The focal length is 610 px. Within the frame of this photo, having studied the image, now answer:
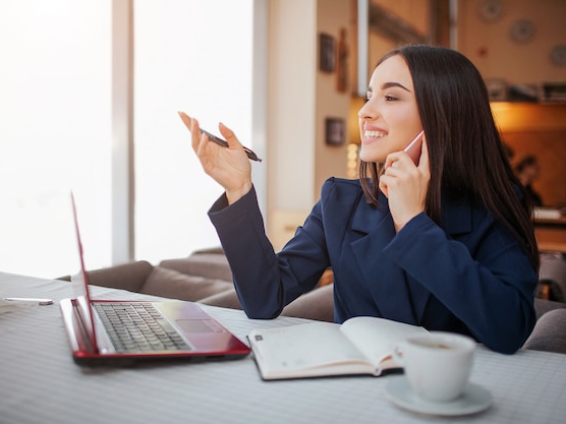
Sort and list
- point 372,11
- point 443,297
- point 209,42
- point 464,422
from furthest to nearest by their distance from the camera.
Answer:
point 372,11
point 209,42
point 443,297
point 464,422

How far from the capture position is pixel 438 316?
52.1 inches

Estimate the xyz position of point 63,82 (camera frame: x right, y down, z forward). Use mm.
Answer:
(-1233, -727, 3447)

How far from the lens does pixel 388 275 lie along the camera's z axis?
4.31 feet

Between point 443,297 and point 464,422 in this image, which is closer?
point 464,422

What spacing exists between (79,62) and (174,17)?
0.98 metres

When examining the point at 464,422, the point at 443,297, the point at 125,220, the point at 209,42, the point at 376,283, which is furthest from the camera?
the point at 209,42

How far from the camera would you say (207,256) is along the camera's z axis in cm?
319

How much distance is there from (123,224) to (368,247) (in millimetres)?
2847

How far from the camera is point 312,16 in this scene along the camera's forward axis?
4.91 m

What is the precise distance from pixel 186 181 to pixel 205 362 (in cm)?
362

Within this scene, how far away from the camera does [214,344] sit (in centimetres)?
100

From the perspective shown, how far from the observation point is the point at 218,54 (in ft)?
15.8

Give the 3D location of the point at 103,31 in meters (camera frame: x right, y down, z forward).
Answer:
(-1.10, -1.11, 3.77)

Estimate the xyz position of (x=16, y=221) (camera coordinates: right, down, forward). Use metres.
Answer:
(-1.39, 0.05, 3.21)

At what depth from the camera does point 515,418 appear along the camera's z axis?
2.50 ft

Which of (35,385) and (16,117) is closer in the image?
(35,385)

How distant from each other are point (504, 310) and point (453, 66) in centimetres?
57

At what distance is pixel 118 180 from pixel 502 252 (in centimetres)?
309

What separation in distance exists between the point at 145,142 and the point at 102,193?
0.45m

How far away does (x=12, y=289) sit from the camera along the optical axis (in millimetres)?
1535

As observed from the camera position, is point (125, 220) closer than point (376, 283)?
No

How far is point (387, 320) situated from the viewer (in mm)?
1131
